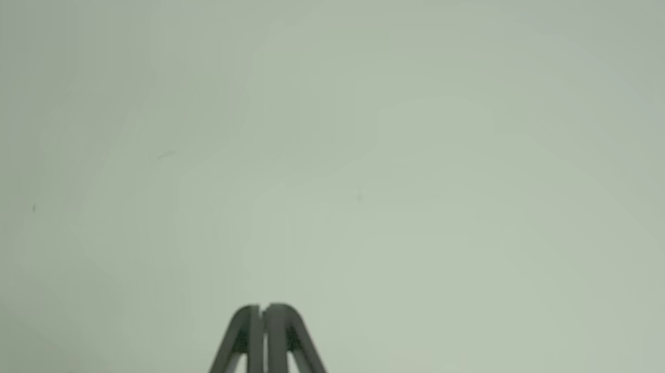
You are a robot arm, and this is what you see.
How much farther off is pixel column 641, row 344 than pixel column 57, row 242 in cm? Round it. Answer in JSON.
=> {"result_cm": 14}
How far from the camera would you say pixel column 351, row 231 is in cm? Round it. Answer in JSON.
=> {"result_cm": 69}
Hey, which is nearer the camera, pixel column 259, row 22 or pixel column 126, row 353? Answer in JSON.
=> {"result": "pixel column 259, row 22"}
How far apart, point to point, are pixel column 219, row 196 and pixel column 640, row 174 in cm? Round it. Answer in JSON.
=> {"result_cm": 52}
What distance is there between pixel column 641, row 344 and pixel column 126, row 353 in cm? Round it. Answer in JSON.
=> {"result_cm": 75}
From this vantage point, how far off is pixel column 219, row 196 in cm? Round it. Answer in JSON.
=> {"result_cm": 65}
